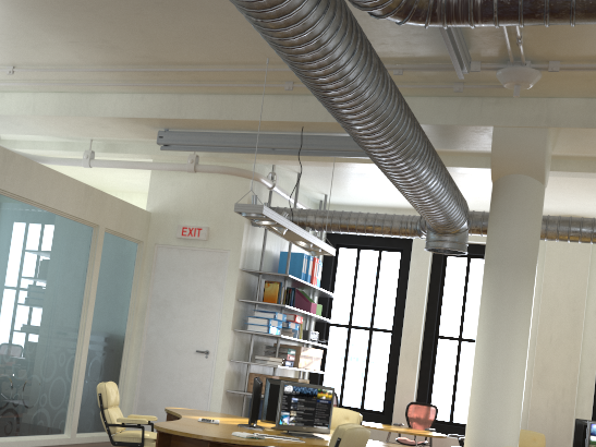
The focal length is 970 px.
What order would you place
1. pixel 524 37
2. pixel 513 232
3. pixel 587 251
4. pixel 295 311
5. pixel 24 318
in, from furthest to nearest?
pixel 587 251
pixel 295 311
pixel 24 318
pixel 513 232
pixel 524 37

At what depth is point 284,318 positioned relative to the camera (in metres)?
14.7

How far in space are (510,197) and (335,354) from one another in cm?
1319

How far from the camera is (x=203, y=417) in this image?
436 inches

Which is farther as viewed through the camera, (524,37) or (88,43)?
(88,43)

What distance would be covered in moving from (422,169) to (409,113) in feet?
3.87

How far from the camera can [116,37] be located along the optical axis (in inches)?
374

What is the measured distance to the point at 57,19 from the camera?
9.10m

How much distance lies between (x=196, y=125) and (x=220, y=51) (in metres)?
2.01

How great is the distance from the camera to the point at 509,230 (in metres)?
10.4

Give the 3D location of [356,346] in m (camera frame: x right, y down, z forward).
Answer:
(1.35, 2.90, 23.19)

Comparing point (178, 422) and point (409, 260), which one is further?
point (409, 260)

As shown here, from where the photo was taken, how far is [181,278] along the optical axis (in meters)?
14.5

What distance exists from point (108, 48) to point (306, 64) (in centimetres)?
430

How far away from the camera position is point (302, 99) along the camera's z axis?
10907 millimetres

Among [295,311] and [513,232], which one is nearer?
[513,232]

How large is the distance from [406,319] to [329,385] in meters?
6.32

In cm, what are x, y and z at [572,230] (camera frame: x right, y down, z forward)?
(333, 11, 1266)

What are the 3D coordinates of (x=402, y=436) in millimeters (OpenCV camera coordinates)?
(1749, 3640, 16819)

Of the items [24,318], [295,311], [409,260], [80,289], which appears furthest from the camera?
[409,260]

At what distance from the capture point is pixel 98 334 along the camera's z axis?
1350cm

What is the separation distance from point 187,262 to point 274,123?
4.03m

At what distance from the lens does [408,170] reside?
29.7ft
